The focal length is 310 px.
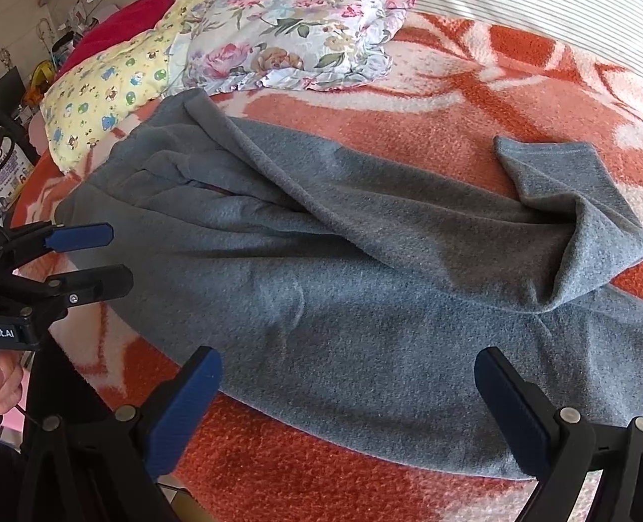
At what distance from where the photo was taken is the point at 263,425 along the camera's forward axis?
0.558 feet

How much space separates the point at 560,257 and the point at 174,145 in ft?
1.323

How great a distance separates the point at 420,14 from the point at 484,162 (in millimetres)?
368

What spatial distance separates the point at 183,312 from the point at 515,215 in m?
0.263

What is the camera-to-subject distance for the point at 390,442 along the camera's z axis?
0.138 meters

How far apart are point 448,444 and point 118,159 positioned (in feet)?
1.795

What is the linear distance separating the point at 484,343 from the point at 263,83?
1.526 feet

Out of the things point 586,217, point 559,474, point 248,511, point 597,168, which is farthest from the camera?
point 597,168

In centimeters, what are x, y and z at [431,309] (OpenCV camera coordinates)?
(6.5, 2.9, 17.4)

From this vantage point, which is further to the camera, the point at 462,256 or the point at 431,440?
the point at 462,256

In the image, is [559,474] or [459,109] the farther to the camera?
[459,109]

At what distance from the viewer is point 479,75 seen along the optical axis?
13.08 inches

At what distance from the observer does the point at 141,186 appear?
1.027ft

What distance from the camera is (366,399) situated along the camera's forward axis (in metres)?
0.157

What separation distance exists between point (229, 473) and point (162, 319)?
132mm

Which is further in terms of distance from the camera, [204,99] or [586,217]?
[204,99]

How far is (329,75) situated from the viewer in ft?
1.325

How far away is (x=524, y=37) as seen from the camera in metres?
0.327

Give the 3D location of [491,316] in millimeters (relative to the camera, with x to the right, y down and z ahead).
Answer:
(101, 33, 162)

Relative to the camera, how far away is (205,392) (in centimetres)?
9.2

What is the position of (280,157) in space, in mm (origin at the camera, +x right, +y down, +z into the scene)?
(-40, -99, 283)

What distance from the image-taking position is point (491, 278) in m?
0.144

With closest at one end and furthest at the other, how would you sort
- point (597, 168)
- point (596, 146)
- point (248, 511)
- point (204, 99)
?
point (248, 511) < point (597, 168) < point (596, 146) < point (204, 99)
